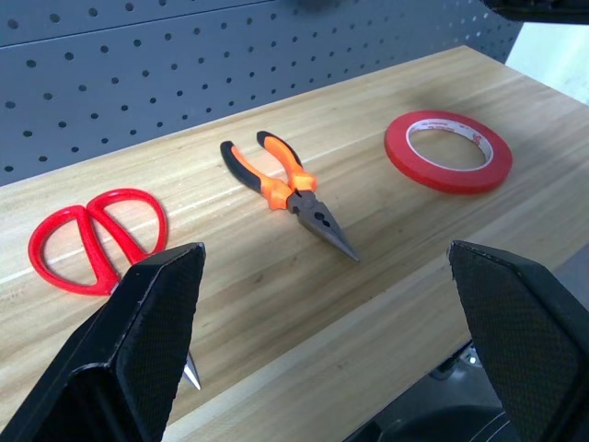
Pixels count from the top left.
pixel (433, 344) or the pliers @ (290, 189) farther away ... pliers @ (290, 189)
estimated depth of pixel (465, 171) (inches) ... 12.4
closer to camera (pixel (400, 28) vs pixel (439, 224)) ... pixel (439, 224)
